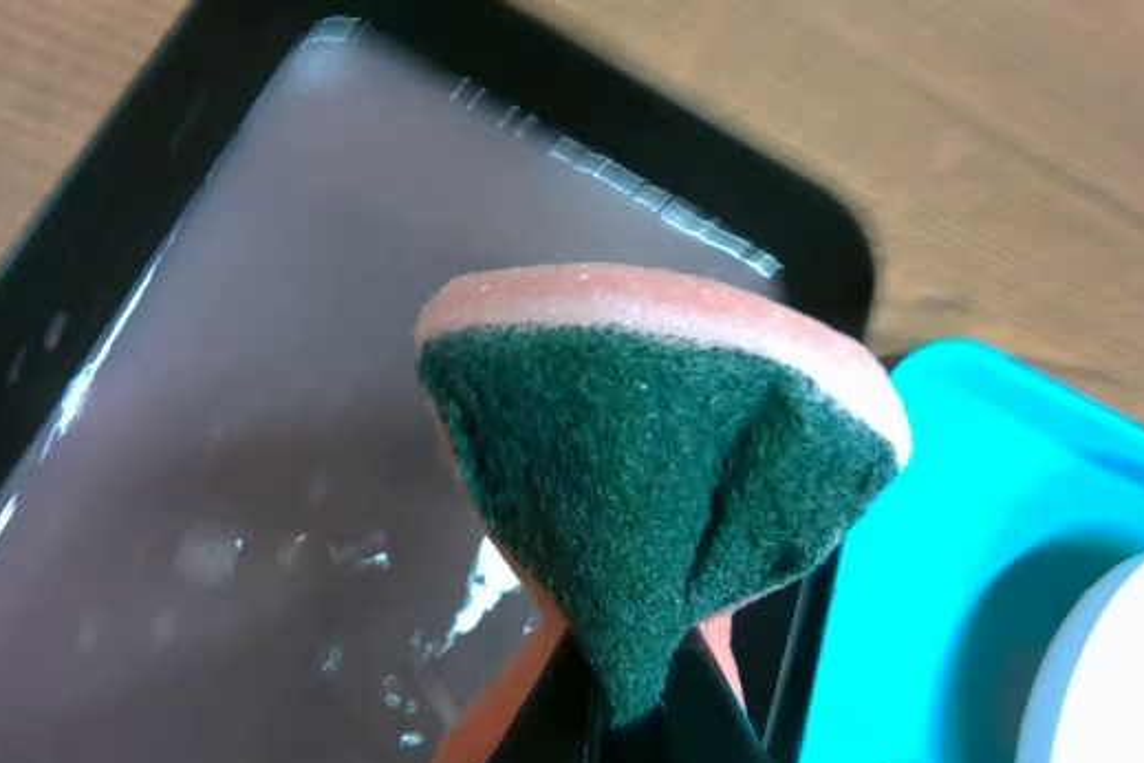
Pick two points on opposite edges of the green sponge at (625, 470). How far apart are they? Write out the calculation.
Real size ≈ 3.5 cm
Edge pixels: (504, 548), (788, 366)
Size in pixels = sqrt((788 - 504)^2 + (548 - 366)^2) = 337 px
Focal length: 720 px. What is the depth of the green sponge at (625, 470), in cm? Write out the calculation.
Distance from the camera = focal length * real size / size in pixels = 720 * 3.5 / 337 = 7.5 cm
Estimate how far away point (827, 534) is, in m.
0.078
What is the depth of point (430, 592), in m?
0.188
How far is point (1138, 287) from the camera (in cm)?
32.8
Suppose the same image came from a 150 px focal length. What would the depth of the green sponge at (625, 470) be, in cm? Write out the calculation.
Distance from the camera = focal length * real size / size in pixels = 150 * 3.5 / 337 = 1.6 cm
